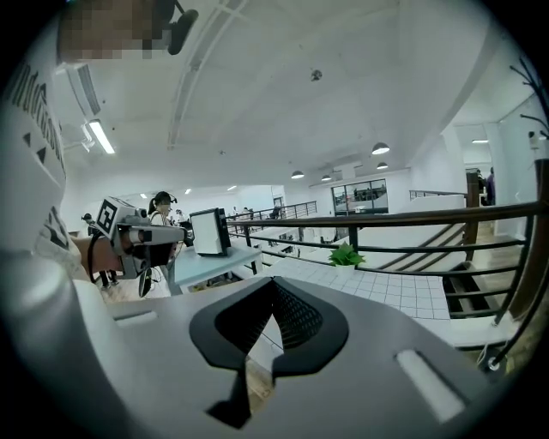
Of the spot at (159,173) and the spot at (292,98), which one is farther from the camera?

spot at (159,173)

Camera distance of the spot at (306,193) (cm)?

700

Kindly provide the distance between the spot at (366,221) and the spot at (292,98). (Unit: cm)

324

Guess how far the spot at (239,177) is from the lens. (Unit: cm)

454

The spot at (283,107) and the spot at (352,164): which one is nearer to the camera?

spot at (283,107)

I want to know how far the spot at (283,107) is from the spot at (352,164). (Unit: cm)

459

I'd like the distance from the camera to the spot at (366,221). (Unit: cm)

74

